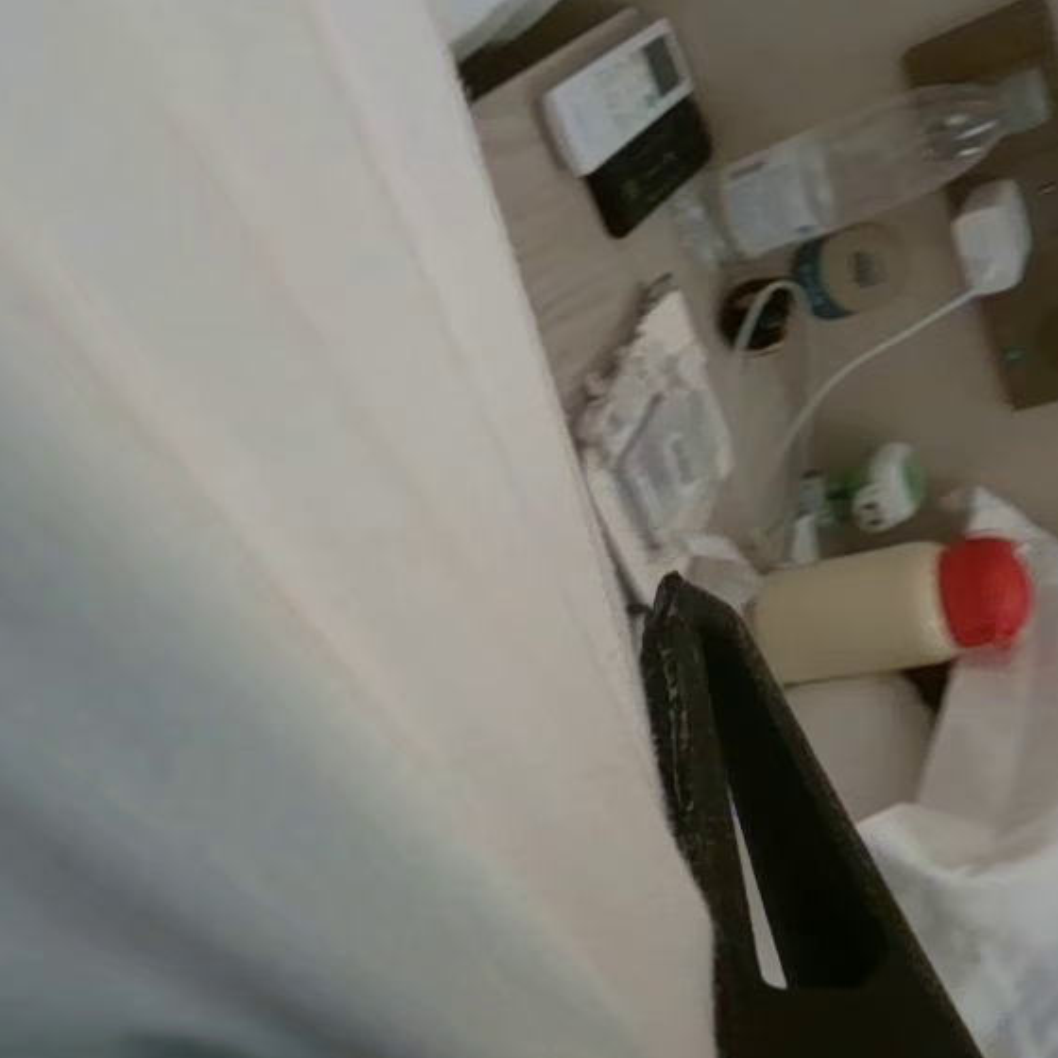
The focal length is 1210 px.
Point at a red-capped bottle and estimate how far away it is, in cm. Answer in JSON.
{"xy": [894, 607], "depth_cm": 80.2}
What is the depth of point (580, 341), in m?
0.739
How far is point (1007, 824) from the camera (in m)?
0.632
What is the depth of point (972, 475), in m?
0.960
